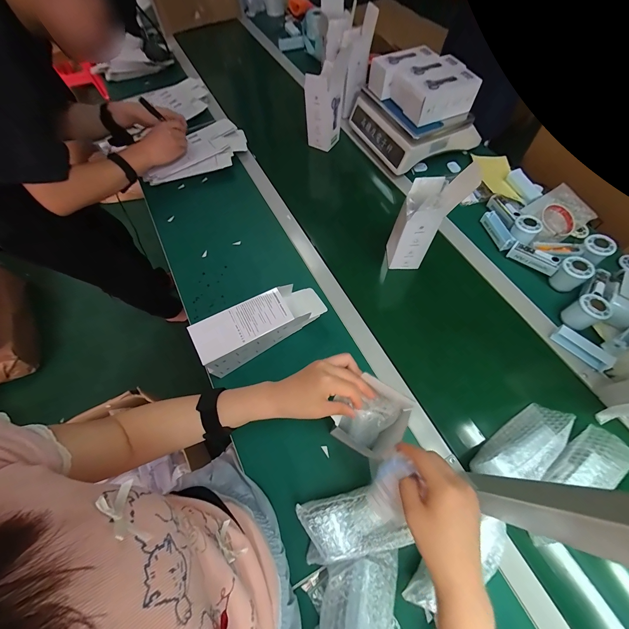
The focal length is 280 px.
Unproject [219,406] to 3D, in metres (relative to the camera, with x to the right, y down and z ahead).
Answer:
(-0.116, 0.113, 0.346)

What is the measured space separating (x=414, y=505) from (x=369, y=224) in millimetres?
921

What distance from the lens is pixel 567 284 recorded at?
2.008 ft

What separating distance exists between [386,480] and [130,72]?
4.826ft

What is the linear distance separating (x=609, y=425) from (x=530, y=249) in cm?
37.6

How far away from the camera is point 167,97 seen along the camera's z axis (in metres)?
1.015

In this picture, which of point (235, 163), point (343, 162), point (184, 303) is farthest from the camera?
point (343, 162)

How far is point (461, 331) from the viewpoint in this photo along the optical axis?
0.738 meters

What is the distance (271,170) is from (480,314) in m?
1.296

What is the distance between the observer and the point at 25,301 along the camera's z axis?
1474 mm

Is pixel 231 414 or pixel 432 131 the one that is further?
pixel 432 131

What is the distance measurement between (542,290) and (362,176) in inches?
24.00

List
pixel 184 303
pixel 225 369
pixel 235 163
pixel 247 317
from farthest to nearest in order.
pixel 235 163 → pixel 184 303 → pixel 225 369 → pixel 247 317

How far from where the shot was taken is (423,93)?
0.653 meters

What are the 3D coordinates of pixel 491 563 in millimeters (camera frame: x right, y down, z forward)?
(250, 351, 399)

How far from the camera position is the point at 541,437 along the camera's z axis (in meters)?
0.460

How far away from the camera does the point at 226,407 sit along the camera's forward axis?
34.8 centimetres

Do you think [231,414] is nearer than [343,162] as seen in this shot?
Yes

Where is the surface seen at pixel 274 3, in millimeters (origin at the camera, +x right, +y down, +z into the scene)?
(-166, -1285, 1168)

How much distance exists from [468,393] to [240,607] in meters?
0.707

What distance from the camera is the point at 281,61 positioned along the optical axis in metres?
1.130

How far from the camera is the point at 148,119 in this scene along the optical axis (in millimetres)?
828
